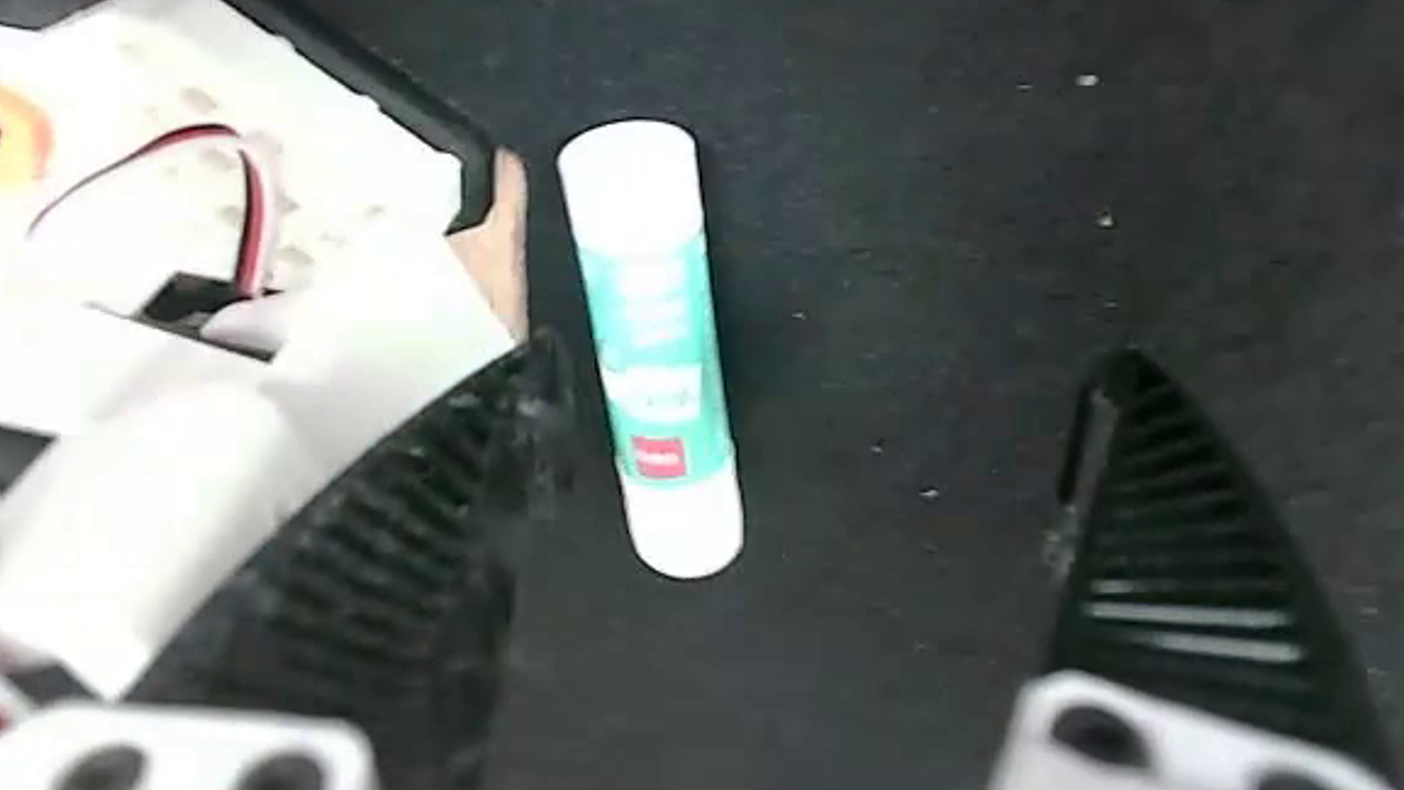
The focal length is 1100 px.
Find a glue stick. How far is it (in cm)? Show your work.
Location: (647, 347)
Endpoints: (598, 362), (718, 338)
Size in pixels = sqrt((718 - 598)^2 + (362 - 338)^2) = 122 px
True size ≈ 2.0 cm
Depth = focal length * true size / size in pixels = 1100 * 2.0 / 122 = 18.0 cm
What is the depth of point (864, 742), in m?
0.246
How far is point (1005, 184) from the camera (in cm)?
17.1
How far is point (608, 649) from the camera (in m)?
0.241
